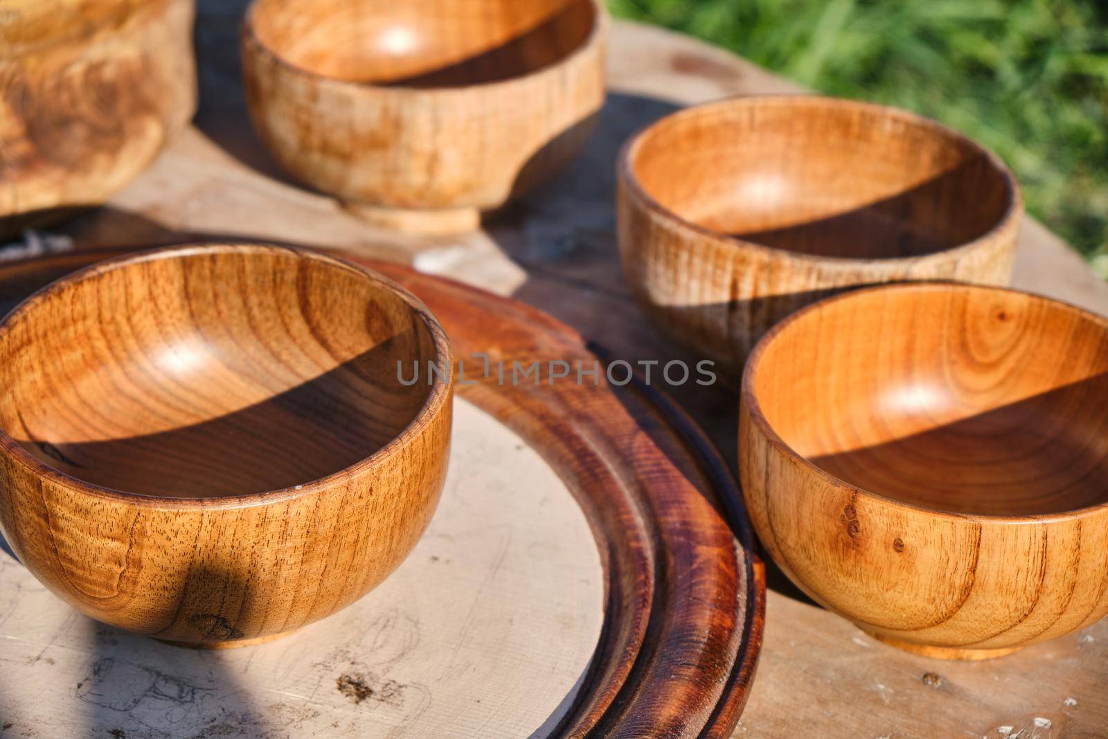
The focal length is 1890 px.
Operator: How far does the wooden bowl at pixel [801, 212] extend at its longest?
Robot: It's about 13.2 centimetres long.
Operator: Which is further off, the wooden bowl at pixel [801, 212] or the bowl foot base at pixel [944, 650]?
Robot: The more distant is the wooden bowl.
